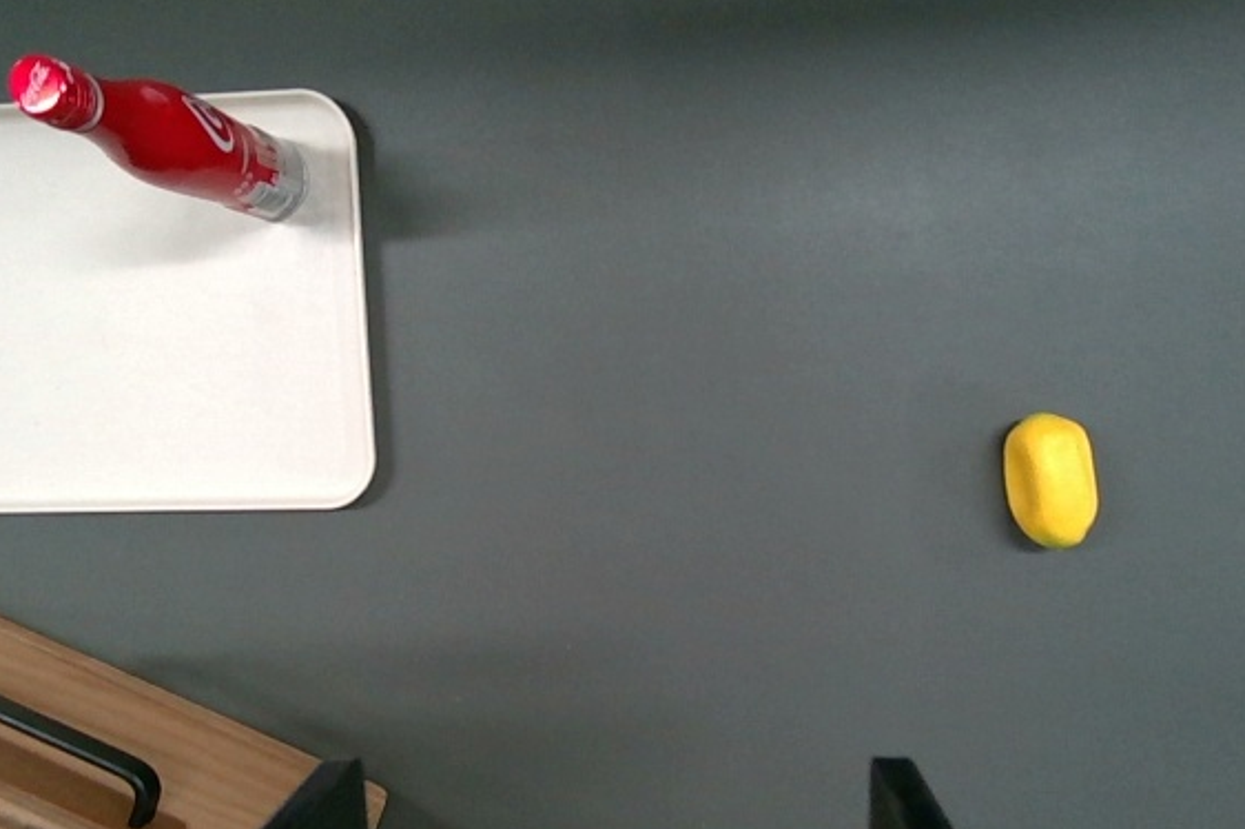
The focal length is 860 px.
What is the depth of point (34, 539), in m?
0.576
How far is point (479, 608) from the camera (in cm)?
56.4
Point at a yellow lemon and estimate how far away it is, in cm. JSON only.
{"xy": [1051, 482], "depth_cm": 49.1}
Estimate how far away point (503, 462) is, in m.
0.551
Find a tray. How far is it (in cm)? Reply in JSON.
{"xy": [140, 369], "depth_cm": 55.6}
